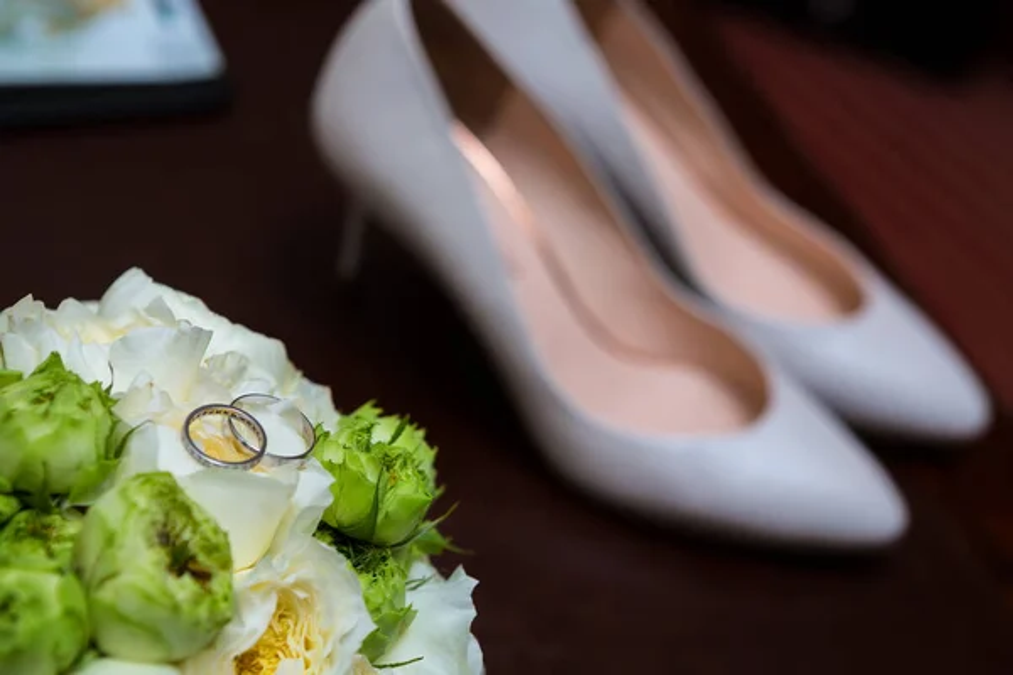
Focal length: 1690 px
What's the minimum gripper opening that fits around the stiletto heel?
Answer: 1.1 centimeters
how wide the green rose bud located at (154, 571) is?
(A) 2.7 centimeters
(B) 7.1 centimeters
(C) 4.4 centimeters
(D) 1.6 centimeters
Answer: (C)
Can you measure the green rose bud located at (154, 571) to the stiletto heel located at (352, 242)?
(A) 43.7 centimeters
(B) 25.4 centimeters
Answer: (A)
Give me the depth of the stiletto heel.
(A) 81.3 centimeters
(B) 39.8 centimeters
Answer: (A)
